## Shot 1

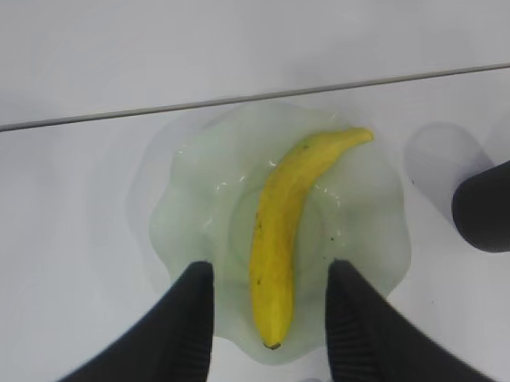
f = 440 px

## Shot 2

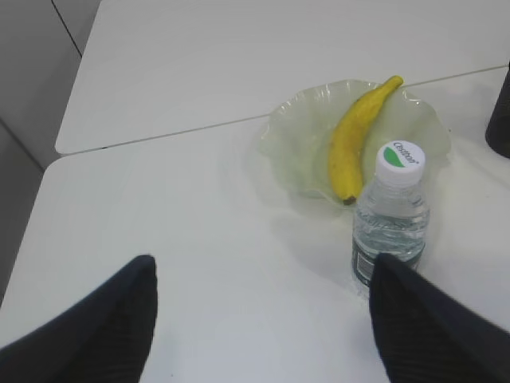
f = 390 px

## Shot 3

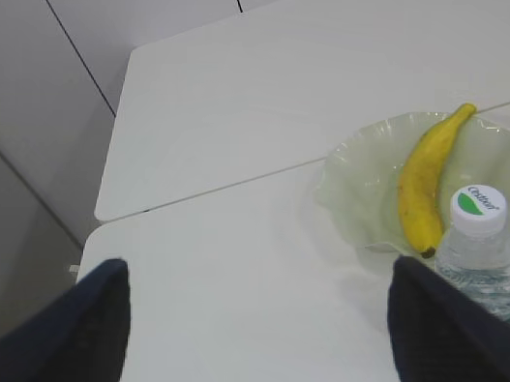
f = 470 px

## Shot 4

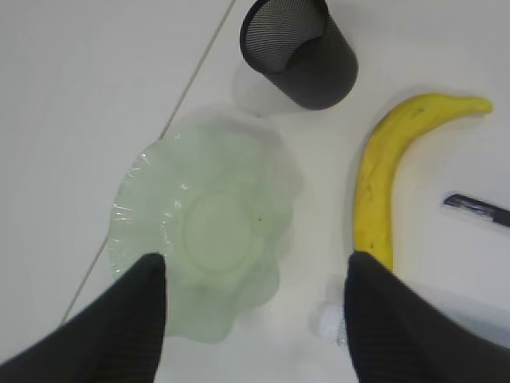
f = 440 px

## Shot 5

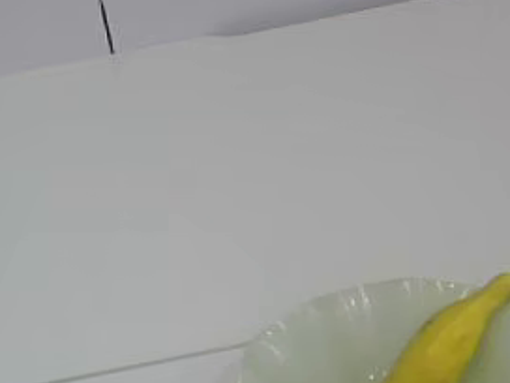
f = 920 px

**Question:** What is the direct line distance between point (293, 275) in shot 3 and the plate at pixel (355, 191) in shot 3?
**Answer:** roughly 125mm

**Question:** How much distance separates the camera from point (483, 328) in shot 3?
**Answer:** roughly 85mm

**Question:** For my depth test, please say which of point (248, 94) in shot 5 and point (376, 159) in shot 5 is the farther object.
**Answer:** point (248, 94) in shot 5

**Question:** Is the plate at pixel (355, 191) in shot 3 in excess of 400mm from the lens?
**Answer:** yes

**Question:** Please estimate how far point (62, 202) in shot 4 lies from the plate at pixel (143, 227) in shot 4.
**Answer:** roughly 178mm

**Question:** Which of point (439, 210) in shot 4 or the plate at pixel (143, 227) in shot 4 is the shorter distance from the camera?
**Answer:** point (439, 210) in shot 4

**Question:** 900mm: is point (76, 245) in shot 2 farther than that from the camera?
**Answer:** no

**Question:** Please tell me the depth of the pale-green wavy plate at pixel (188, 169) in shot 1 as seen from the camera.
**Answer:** roughly 390mm

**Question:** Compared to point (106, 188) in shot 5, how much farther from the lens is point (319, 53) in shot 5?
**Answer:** roughly 206mm

